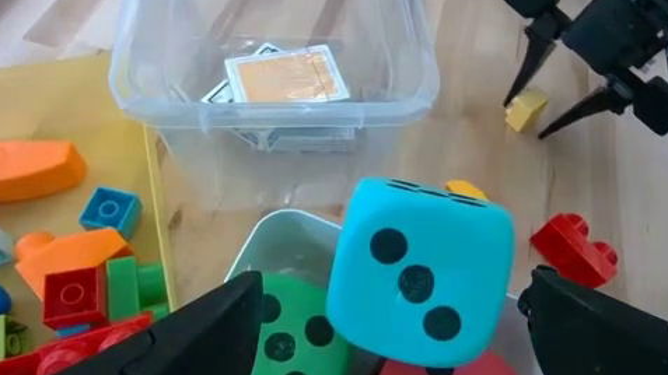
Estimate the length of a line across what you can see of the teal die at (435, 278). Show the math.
True size ≈ 8.0 cm
Edges: (335, 255), (504, 295)
Size in the image = √((504 - 335)² + (295 - 255)²) = 174 px
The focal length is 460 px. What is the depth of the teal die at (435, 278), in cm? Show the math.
Depth = focal length · true size / size in the image = 460 · 8.0 / 174 = 21.1 cm
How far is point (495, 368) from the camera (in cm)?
26.2
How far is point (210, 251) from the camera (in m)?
0.36
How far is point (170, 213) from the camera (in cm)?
37.6
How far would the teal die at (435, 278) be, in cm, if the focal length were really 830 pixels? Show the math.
Depth = focal length · true size / size in the image = 830 · 8.0 / 174 = 38.2 cm
